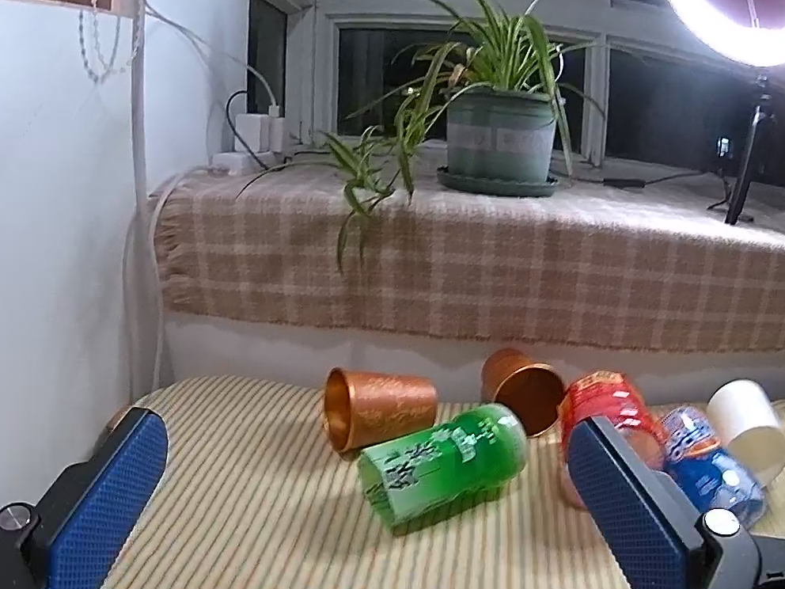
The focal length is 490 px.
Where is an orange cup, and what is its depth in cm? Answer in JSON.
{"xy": [367, 408], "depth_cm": 37.7}
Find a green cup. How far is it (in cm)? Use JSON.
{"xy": [477, 450], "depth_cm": 32.4}
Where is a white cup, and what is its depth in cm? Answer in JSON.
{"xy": [741, 412], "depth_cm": 32.1}
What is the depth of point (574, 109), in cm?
108.8
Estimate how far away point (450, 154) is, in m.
0.56
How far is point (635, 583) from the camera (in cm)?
6.8
